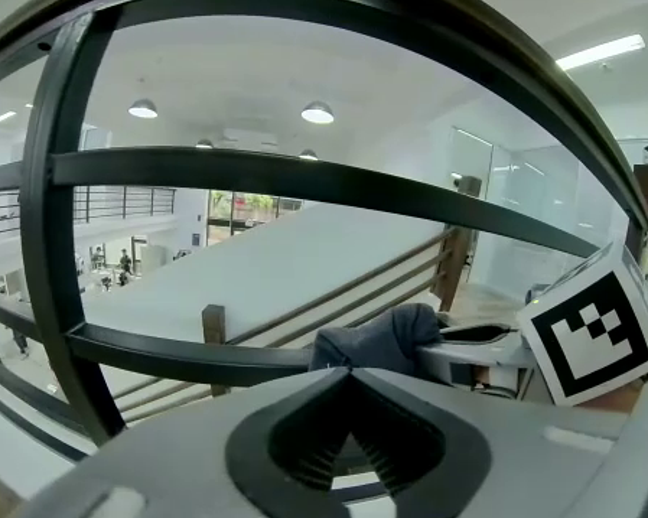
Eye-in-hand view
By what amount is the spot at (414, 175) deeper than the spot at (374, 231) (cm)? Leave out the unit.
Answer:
117
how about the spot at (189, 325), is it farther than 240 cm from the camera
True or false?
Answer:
false
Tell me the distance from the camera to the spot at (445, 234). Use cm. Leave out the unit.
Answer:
170
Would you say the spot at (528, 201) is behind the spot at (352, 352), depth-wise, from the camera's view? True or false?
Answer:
true
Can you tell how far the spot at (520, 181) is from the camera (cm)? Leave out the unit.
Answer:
260
